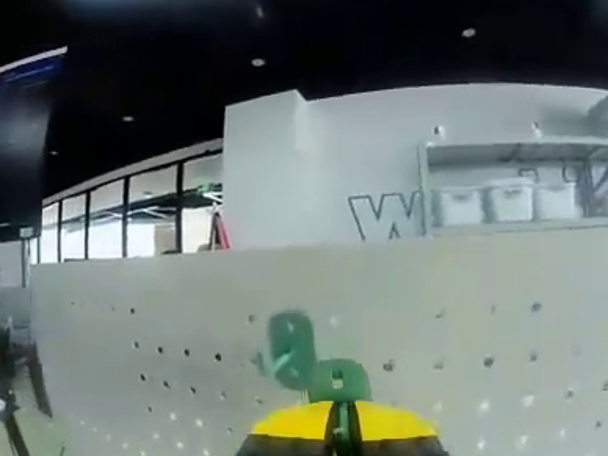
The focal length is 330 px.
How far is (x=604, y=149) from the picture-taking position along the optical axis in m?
1.62

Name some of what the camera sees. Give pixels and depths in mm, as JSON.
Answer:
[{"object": "pegboard", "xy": [569, 364], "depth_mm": 121}]

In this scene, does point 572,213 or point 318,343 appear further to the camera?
point 572,213

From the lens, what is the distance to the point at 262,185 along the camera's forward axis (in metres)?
2.81

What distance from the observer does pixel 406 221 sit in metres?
2.58

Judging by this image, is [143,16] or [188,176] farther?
[188,176]

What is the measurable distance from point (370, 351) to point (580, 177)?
9.532 feet

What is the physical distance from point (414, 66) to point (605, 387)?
2.80 m

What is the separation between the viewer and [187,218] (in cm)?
396.5

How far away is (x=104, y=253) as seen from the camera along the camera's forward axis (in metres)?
4.47

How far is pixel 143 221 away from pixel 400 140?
3489mm

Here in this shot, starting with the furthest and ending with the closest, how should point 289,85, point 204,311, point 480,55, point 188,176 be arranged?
point 188,176
point 289,85
point 480,55
point 204,311

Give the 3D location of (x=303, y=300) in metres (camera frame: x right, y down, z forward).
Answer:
(-0.001, 0.038, 0.172)

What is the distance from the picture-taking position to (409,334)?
0.15m

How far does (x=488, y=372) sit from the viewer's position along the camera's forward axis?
0.14 metres

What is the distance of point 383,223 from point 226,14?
2012 mm

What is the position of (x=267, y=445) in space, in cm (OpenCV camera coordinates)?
(-1.1, 5.5, 7.1)

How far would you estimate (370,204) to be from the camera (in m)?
2.69
